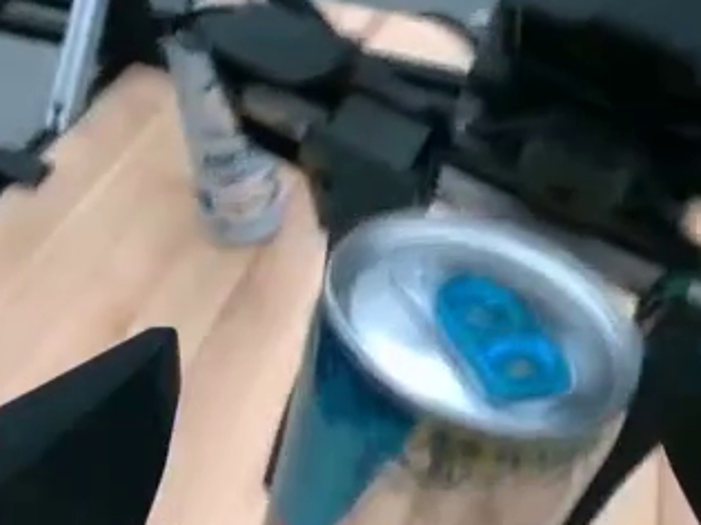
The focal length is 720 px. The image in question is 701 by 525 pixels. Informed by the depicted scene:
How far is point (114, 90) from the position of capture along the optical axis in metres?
0.623

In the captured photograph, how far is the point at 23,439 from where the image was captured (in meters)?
0.070

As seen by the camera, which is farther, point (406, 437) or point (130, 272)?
point (130, 272)

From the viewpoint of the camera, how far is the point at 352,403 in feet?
0.346

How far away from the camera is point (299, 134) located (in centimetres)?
17.9

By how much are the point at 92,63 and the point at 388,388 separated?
575 mm

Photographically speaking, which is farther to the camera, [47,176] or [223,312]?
[47,176]

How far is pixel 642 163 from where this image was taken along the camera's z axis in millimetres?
153

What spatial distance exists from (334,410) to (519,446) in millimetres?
28

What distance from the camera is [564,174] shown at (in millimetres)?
153

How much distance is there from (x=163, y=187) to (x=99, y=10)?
6.84 inches

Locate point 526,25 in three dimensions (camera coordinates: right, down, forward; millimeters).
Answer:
(33, -44, 132)

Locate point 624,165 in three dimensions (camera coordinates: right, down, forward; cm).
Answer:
(5.8, -2.1, 15.1)

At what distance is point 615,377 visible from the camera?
10.7 centimetres

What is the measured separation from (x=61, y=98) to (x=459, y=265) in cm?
54.9

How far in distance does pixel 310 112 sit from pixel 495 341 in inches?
3.35

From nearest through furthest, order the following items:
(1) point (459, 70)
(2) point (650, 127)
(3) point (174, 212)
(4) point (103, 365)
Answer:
(4) point (103, 365), (2) point (650, 127), (3) point (174, 212), (1) point (459, 70)

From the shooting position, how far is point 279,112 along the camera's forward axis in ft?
0.580

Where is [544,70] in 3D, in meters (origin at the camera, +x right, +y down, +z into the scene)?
(0.041, -0.041, 0.150)

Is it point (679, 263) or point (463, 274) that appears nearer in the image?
point (463, 274)

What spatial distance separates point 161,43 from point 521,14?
57.7cm

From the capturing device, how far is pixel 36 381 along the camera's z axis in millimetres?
422

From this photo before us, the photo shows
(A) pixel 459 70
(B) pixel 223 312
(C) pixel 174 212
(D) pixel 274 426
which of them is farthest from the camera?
(A) pixel 459 70
